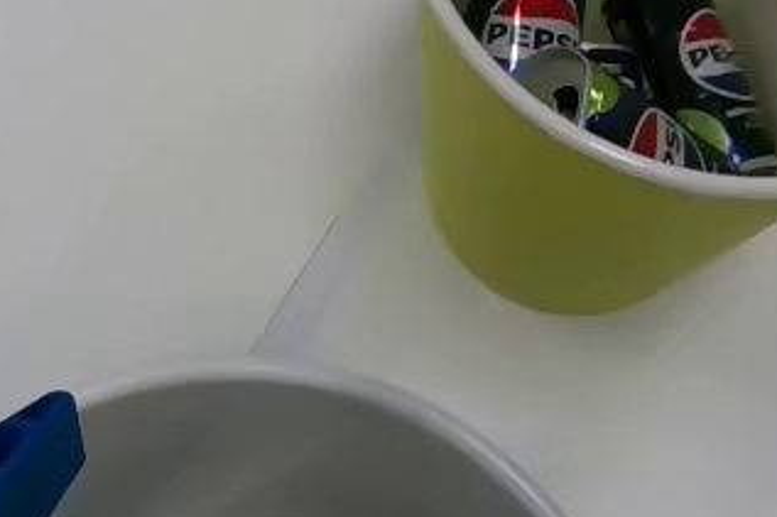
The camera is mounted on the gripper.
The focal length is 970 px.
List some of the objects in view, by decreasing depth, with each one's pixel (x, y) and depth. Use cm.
1. black pepsi can: [623, 62], 44.5 cm
2. black pepsi can: [569, 82], 38.5 cm

